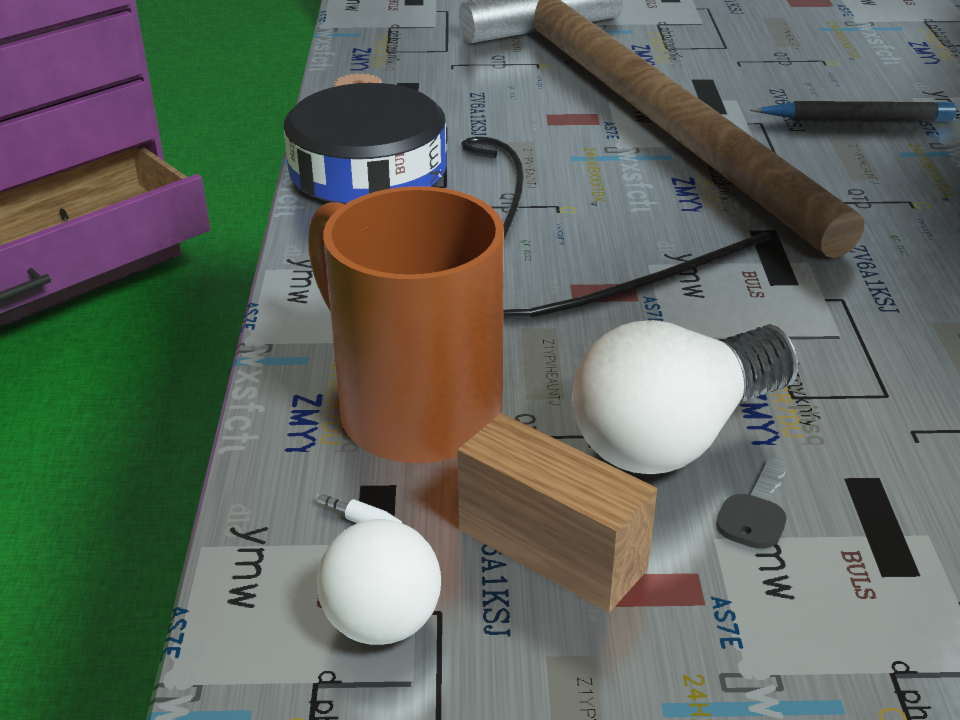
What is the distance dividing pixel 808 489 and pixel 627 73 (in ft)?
1.099

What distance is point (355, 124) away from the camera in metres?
0.620

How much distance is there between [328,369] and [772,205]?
0.241 meters

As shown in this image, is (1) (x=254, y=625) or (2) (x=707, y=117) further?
(2) (x=707, y=117)

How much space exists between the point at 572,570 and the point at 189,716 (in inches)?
5.16

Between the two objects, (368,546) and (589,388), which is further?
(589,388)

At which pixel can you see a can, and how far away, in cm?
(364,141), 60.4 cm

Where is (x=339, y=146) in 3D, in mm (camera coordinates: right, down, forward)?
(-70, -107, 601)

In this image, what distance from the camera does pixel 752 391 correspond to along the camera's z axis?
455mm

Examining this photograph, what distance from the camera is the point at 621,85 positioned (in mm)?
707

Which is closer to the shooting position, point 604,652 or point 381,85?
point 604,652

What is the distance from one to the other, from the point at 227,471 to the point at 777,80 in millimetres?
456

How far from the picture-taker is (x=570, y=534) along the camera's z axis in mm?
394

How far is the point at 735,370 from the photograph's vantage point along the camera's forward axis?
17.49 inches

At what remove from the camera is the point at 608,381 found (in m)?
0.427

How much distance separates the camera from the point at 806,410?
487mm

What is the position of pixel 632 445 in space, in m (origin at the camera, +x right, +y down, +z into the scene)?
(0.054, 0.030, 0.427)

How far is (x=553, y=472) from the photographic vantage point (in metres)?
0.401
